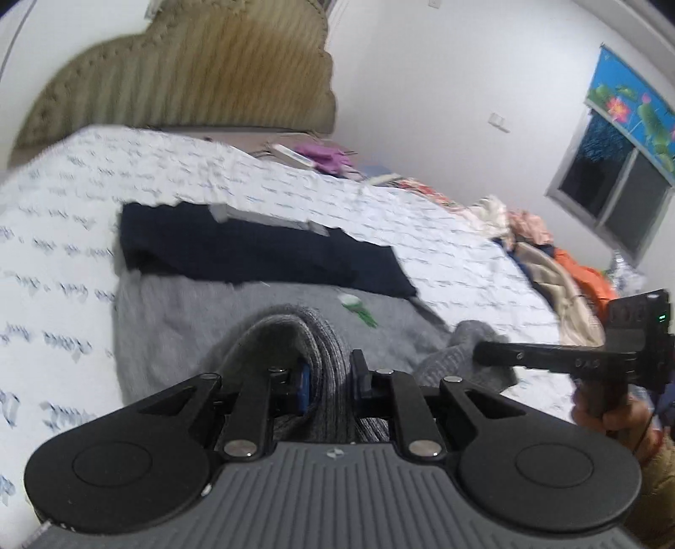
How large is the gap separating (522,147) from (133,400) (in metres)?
2.596

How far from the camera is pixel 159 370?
0.698 ft

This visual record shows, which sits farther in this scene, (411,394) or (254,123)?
(254,123)

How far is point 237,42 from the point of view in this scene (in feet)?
3.121

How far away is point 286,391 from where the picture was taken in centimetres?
9.3

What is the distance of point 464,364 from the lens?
0.760 ft

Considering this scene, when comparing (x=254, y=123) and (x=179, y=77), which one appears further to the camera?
(x=254, y=123)

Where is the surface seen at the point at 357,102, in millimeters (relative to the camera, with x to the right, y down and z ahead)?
(198, -1441, 2220)

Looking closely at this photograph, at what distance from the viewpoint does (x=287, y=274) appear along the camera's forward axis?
0.401m

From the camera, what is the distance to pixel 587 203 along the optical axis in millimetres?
1842

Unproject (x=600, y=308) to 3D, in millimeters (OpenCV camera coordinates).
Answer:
(969, 95, 824)

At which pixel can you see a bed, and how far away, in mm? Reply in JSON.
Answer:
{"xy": [295, 198], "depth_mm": 663}

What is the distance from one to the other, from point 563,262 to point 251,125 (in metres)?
1.577

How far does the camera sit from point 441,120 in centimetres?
206.8

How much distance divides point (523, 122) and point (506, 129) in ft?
0.542

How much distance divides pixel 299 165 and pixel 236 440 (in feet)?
3.708

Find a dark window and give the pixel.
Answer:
(611,186)

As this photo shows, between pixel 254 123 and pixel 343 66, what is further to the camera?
pixel 343 66

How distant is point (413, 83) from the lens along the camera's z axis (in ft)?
6.645
